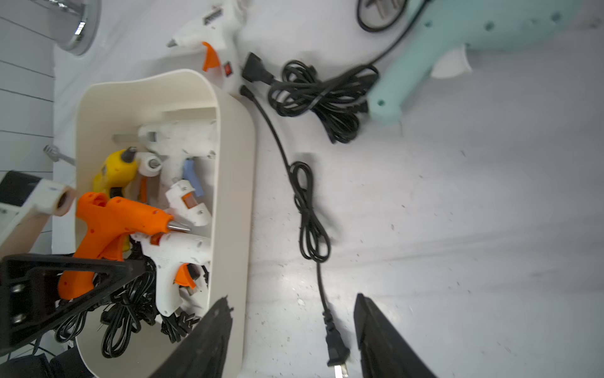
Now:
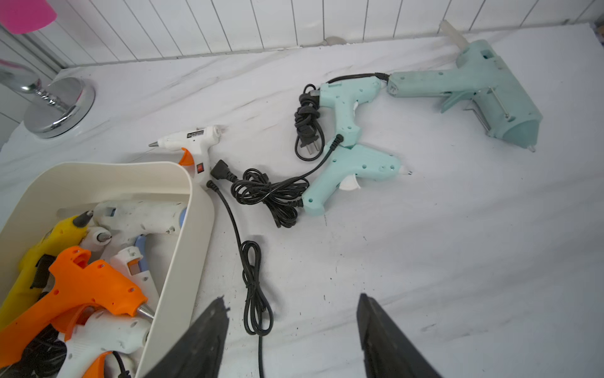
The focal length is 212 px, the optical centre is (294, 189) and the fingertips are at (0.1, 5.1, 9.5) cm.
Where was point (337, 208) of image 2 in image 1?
[423, 106]
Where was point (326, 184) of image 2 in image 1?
[409, 71]
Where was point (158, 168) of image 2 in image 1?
[179, 80]
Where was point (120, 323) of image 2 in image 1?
[187, 244]
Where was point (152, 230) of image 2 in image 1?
[194, 154]
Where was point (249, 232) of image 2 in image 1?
[298, 149]
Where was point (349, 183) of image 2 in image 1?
[451, 64]
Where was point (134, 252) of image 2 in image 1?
[184, 186]
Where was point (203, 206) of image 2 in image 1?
[237, 122]
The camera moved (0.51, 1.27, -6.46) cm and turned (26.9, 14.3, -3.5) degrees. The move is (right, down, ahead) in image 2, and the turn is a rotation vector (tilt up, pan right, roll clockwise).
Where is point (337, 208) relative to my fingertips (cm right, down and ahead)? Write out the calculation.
In image 1: (423, 106)
Lens distortion: small
Without the rotation = (423, 106) rotated by (-26.9, -14.3, 3.5) degrees = (355, 218)
Parallax in x = 355 - 337 = 18 px
Pixels from centre = 355 - 294 = 61 px
Depth = (focal length * move right - pixels from centre * move ahead) / parallax = (212 * 0.51 - 61 * (-6.46)) / 18 = (108.12 - (-394.06)) / 18 = 502.18 / 18 = 27.9 cm
Right of the camera = (x - centre x) * depth / focal length = (337 - 294) * 27.9 / 212 = 5.7 cm
Down from the camera = (y - centre y) * depth / focal length = (208 - 189) * 27.9 / 212 = 2.5 cm
Offset = (right, down, depth) - fingertips = (5.7, 2.5, 27.9) - (0.1, 5.1, 9.5) = (5.6, -2.6, 18.4) cm
Between the fingers? no
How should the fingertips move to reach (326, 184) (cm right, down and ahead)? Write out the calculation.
In image 1: (409, 71)
Lens distortion: small
Without the rotation = (409, 71) rotated by (-26.9, -14.3, 3.5) degrees = (341, 190)
Parallax in x = 341 - 326 = 15 px
Pixels from centre = 341 - 294 = 47 px
Depth = (focal length * move right - pixels from centre * move ahead) / parallax = (212 * 0.51 - 47 * (-6.46)) / 15 = (108.12 - (-303.62)) / 15 = 411.74 / 15 = 27.4 cm
Right of the camera = (x - centre x) * depth / focal length = (326 - 294) * 27.4 / 212 = 4.1 cm
Down from the camera = (y - centre y) * depth / focal length = (184 - 189) * 27.4 / 212 = -0.6 cm
Offset = (right, down, depth) - fingertips = (4.1, -0.6, 27.4) - (0.1, 5.1, 9.5) = (4.0, -5.7, 17.9) cm
Between the fingers? no
